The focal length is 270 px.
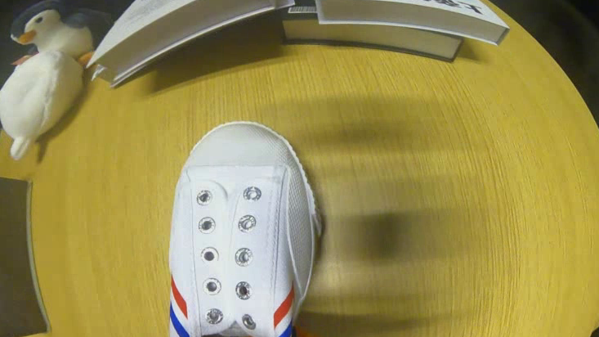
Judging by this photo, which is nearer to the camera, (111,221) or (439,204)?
(439,204)

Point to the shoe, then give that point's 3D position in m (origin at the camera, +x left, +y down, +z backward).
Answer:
(240, 249), at (0.027, 0.042, -0.116)

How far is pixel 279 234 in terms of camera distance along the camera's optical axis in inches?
4.66

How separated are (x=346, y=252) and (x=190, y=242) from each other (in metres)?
0.110

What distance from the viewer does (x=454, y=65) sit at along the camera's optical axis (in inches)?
8.58

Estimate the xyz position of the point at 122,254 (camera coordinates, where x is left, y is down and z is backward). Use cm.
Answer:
(17.0, 8.6, -20.4)

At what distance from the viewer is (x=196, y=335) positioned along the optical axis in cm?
9.8

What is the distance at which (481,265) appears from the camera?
16.0 centimetres

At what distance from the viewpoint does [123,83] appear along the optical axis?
27.7cm

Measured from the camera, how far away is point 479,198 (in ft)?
0.580

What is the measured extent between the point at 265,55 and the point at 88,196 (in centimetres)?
25.6

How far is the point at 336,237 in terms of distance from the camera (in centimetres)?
18.4

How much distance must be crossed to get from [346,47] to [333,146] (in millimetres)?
125

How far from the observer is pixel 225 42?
264 millimetres

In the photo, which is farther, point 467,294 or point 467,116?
point 467,116

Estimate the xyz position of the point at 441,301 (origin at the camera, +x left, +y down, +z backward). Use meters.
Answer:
(-0.110, 0.106, -0.156)

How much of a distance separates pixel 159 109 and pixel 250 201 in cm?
19.5
